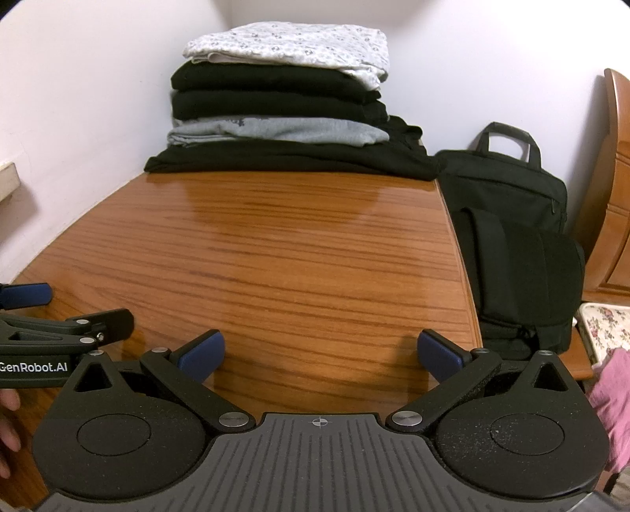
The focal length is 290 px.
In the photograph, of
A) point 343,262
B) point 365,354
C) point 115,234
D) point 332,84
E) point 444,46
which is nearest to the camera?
point 365,354

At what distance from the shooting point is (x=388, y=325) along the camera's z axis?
0.556 feet

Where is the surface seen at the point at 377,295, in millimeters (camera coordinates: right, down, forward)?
(37, 20, 189)

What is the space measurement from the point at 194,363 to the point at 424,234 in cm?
20.8

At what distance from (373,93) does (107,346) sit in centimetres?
41.3

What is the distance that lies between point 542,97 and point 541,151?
0.13m

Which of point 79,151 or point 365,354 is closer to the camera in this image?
point 365,354

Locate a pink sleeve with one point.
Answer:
(610, 398)

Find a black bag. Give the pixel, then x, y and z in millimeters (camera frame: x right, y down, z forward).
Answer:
(512, 236), at (344, -51, 445)

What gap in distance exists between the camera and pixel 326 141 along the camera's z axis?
357mm

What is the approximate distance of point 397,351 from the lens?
15.5 cm

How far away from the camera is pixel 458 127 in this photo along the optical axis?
522 millimetres

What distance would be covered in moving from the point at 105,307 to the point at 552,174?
75.7 centimetres

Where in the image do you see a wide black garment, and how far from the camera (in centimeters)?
(291, 159), 34.0 centimeters

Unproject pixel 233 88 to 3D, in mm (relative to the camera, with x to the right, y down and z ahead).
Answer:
(-126, -255, 358)

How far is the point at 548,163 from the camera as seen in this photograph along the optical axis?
1.601 ft

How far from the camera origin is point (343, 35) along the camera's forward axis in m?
0.39

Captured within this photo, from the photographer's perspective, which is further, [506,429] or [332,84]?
[332,84]

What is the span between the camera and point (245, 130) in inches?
14.85

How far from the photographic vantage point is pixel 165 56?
339mm
